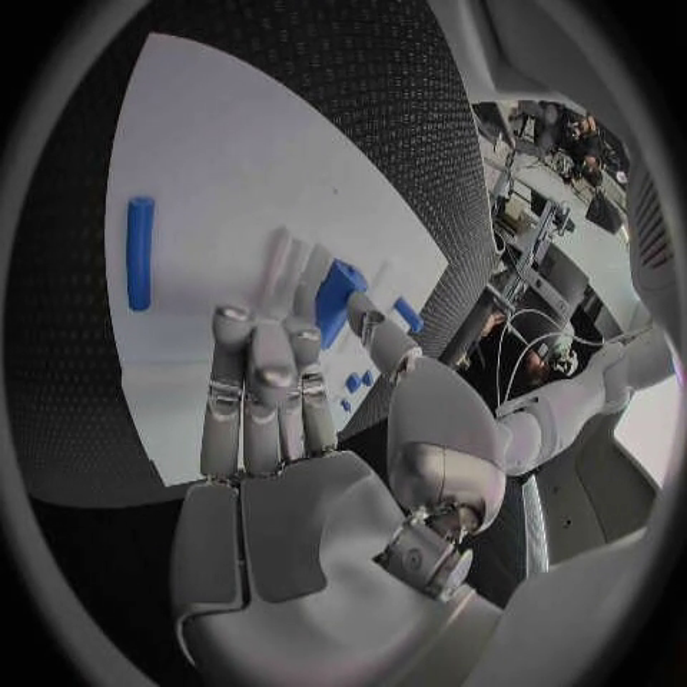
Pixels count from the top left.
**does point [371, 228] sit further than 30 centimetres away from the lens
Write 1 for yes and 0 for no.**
0

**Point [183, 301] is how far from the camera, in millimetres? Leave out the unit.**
105

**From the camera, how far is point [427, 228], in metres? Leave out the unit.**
0.207

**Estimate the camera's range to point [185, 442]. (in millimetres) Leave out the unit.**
175

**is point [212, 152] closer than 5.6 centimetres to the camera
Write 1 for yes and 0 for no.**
0

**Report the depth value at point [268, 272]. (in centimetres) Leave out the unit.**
13.3

